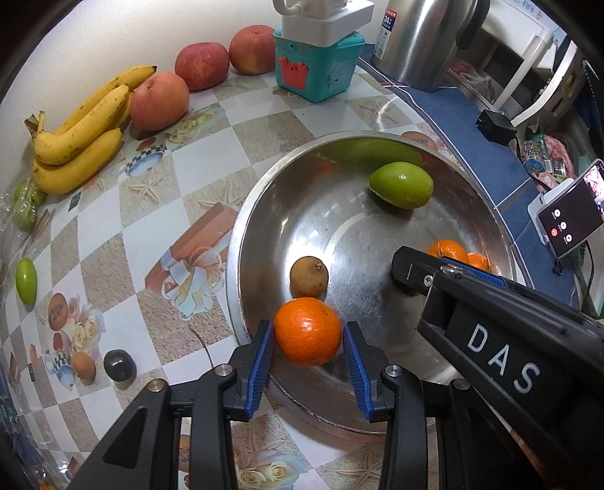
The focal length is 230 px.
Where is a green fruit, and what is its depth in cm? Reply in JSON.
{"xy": [403, 184], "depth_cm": 15.9}
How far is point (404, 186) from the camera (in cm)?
15.9
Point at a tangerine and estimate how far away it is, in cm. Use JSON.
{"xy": [476, 259], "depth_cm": 15.0}
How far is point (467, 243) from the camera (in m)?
0.18
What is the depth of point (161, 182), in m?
0.18
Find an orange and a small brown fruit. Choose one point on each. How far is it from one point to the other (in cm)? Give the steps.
Orange: at (307, 327), depth ≈ 11.0 cm
Small brown fruit: at (309, 276), depth ≈ 14.3 cm
Gap in the image plane ≈ 2.3 cm
Depth gap = 14.3 - 11.0 = 3.3 cm
Total distance = √(gap in the image plane² + depth gap²) = √(2.3² + 3.3²) = 4.0 cm
